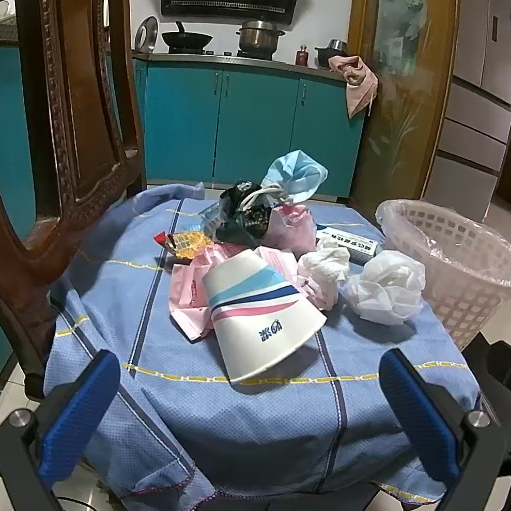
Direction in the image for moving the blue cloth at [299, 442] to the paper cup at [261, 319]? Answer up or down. up
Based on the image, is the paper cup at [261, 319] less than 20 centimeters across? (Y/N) Y
